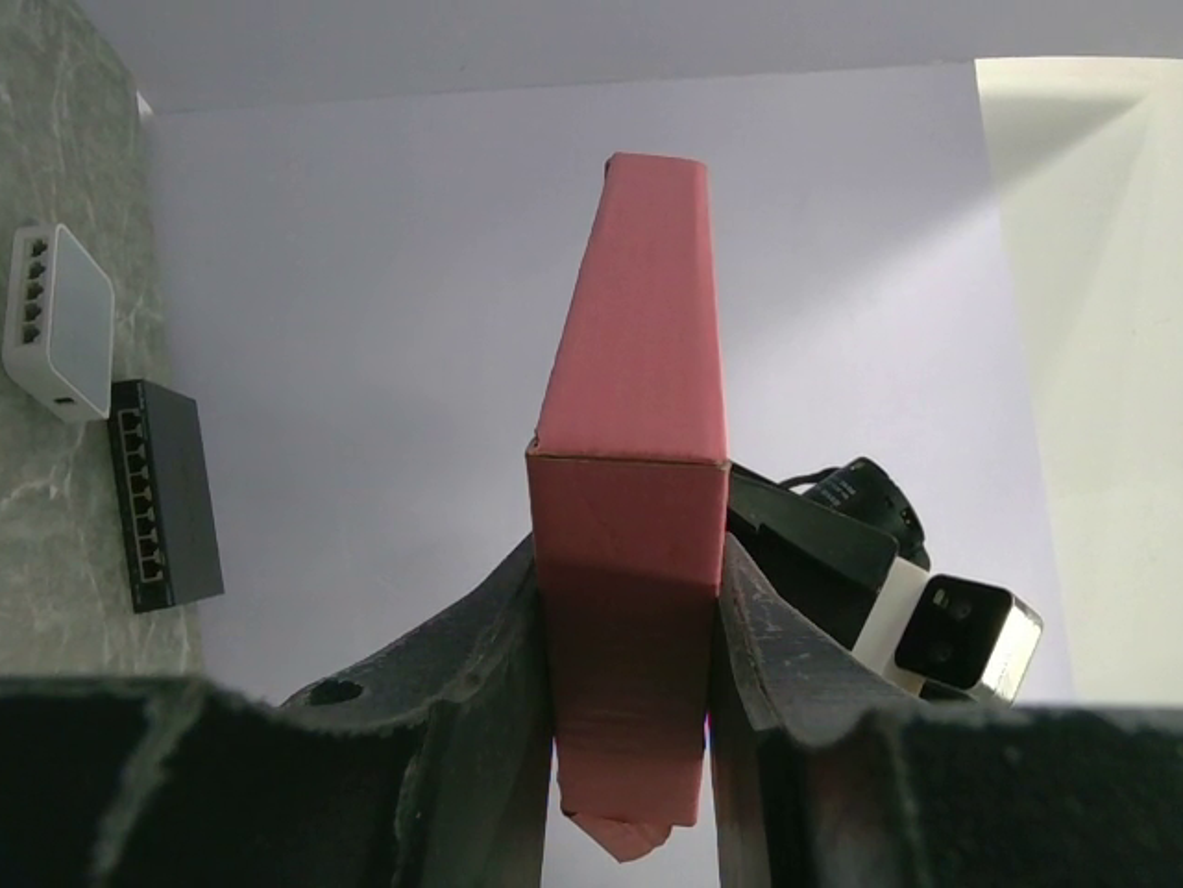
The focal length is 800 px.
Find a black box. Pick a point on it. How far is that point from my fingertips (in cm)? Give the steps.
Where the fingertips would meet: at (640, 543), depth ~ 14.9 cm
Black box: at (154, 426), depth ~ 55.7 cm
Forward = object depth - fingertip depth = 55.7 - 14.9 = 40.8 cm
Right of the fingertips ~ -35.9 cm
Down from the fingertips ~ -3.3 cm
Distance = sqrt(forward**2 + right**2 + down**2) = sqrt(40.8**2 + (-35.9)**2 + (-3.3)**2) = 54.4 cm
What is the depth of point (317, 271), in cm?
75.9
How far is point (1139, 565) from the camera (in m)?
1.013
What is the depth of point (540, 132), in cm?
82.7
